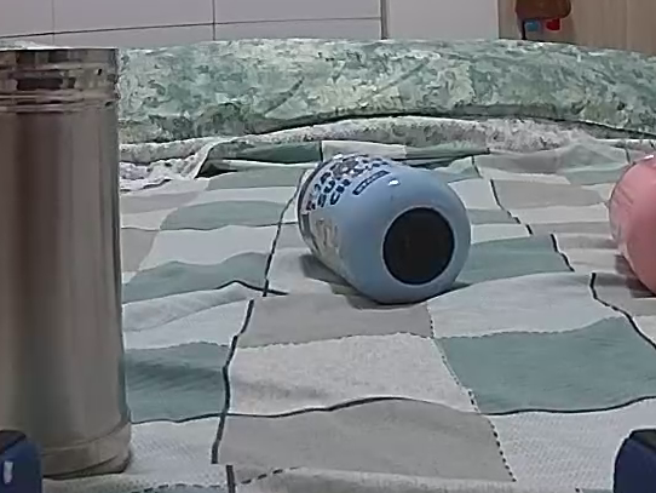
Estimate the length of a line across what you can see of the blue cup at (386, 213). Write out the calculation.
True size ≈ 8.1 cm
Endpoints: (363, 295), (401, 163)
Size in the image = sqrt((401 - 363)^2 + (295 - 163)^2) = 137 px
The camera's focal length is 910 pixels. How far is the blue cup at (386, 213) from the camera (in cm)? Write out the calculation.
Distance from the camera = focal length * true size / size in the image = 910 * 8.1 / 137 = 53.8 cm
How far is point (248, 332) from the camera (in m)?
0.463
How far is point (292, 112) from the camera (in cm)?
112.9
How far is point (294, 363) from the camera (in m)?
0.405
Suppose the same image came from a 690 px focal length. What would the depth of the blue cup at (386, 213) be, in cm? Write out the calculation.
Distance from the camera = focal length * true size / size in the image = 690 * 8.1 / 137 = 40.8 cm
